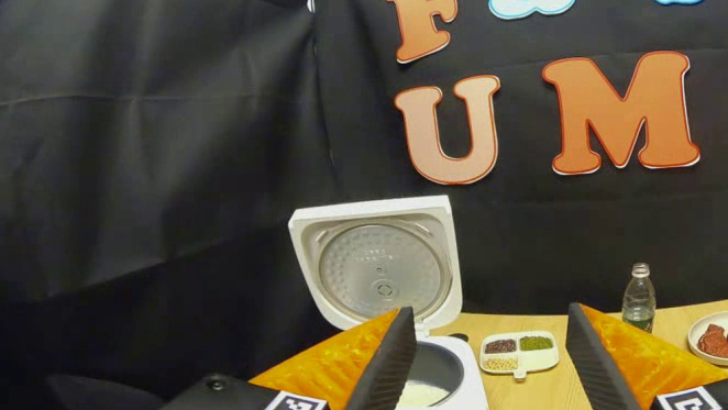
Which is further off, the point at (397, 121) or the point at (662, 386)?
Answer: The point at (397, 121).
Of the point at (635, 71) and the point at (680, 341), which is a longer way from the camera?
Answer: The point at (635, 71).
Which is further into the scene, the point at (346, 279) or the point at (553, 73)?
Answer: The point at (553, 73).
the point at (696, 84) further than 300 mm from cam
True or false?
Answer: True.
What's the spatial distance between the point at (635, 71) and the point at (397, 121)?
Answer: 691 mm.
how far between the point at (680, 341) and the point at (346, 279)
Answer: 651 mm.
